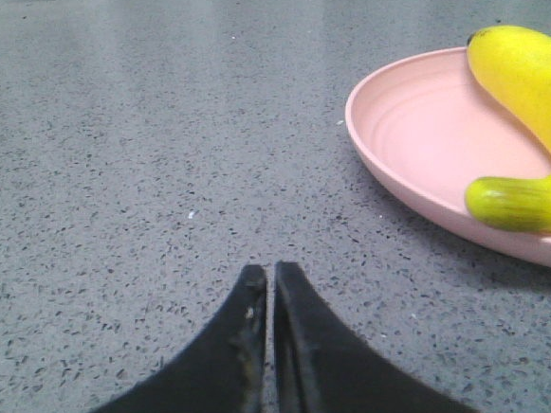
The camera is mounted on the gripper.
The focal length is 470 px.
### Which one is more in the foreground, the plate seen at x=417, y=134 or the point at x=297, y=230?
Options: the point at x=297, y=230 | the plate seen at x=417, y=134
the point at x=297, y=230

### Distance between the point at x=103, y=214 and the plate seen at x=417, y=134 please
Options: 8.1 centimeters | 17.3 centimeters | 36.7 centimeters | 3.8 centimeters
17.3 centimeters

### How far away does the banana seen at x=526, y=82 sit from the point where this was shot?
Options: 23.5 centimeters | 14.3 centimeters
23.5 centimeters

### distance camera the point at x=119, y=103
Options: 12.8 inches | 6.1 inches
12.8 inches

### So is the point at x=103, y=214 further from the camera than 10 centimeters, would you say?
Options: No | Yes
Yes

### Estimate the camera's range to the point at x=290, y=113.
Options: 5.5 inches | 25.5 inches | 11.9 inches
11.9 inches

